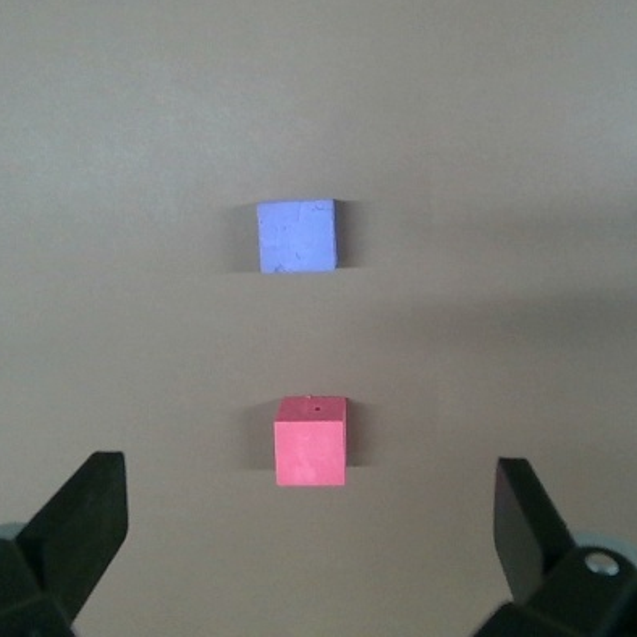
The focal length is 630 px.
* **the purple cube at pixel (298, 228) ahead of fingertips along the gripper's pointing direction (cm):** 35.3
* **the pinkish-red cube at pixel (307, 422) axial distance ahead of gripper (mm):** 363
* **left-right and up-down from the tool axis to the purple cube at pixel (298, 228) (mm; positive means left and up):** (33, 54)
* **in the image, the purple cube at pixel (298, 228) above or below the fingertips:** above
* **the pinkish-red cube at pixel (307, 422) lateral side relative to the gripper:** left
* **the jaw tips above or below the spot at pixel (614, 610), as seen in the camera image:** above
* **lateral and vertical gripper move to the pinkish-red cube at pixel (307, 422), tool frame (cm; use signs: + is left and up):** (2.7, -11.3)
